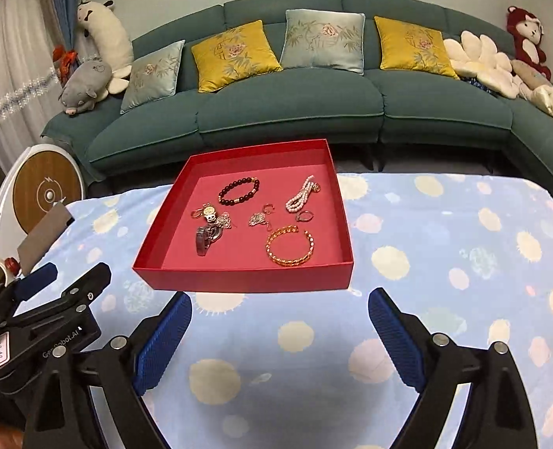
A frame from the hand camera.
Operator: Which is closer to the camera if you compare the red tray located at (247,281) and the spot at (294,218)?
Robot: the red tray located at (247,281)
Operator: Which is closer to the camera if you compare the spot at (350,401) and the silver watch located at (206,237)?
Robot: the spot at (350,401)
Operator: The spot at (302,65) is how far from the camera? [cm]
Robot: roughly 99.6 cm
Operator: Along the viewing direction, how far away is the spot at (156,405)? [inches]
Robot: roughly 6.7 in
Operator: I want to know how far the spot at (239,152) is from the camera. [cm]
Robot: roughly 39.4 cm
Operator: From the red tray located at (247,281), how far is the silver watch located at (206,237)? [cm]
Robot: roughly 10.4 cm
